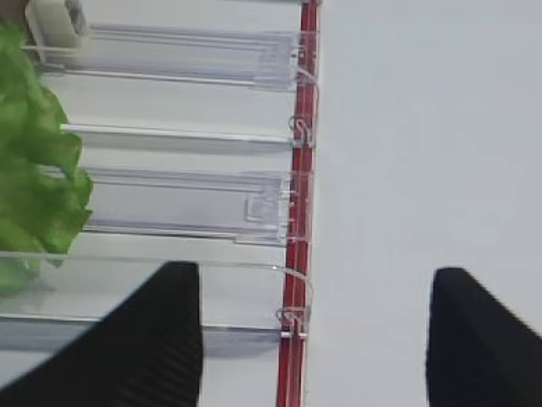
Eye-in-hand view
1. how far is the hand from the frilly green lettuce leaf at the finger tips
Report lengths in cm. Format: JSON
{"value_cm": 19.0}
